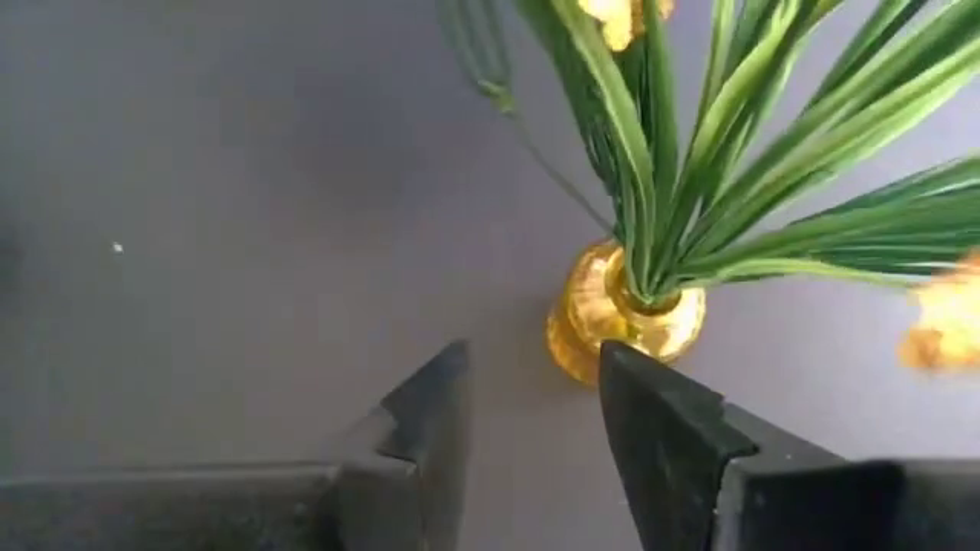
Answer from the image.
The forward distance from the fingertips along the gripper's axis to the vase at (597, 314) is 0.08 m.
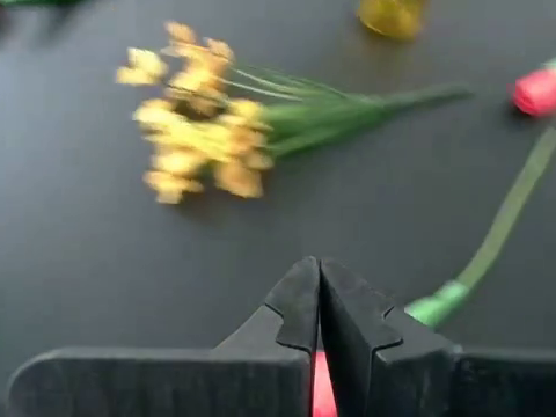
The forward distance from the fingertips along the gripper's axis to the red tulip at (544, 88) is 0.24 m.
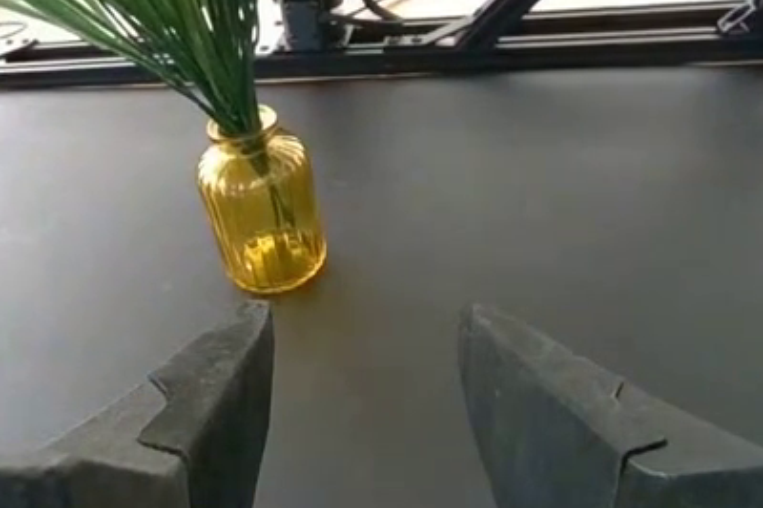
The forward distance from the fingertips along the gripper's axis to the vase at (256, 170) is 0.20 m.
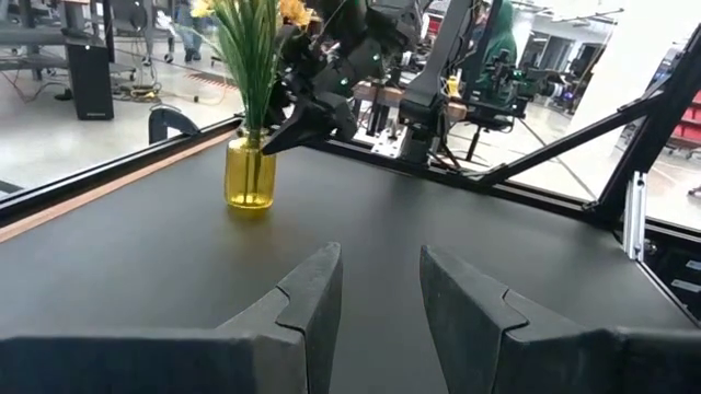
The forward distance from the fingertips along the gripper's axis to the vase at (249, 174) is 0.31 m.
